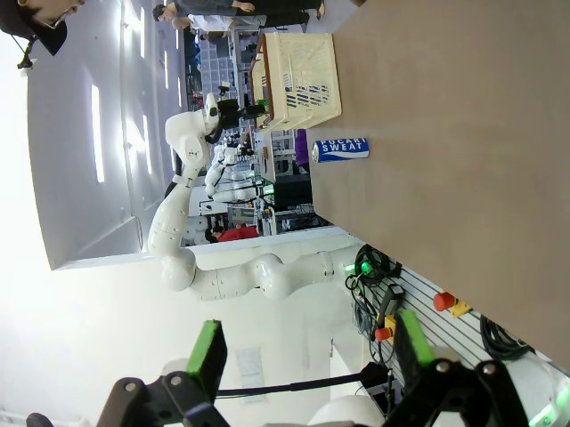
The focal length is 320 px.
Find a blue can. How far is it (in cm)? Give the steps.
Pixel: (340, 149)
Edge pixels: (311, 152), (369, 147)
Size in the image = √((369 - 311)² + (152 - 147)²) = 58 px
Real size ≈ 14.1 cm
Distance = focal length · real size / size in the image = 320 · 14.1 / 58 = 77.8 cm
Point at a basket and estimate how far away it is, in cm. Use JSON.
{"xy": [298, 82], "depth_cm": 83.0}
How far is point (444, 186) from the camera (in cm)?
49.0
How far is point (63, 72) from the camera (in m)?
2.228
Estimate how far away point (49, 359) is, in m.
1.890
